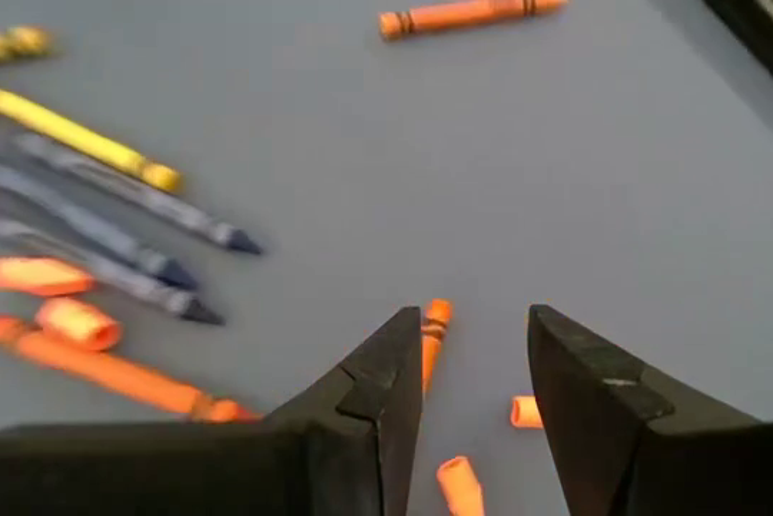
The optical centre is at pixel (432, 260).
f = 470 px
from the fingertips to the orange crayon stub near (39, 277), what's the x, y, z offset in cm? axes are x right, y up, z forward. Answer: (-13.5, 1.1, 3.7)
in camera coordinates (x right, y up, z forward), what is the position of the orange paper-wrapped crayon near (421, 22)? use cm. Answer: (-0.4, 10.3, 20.5)
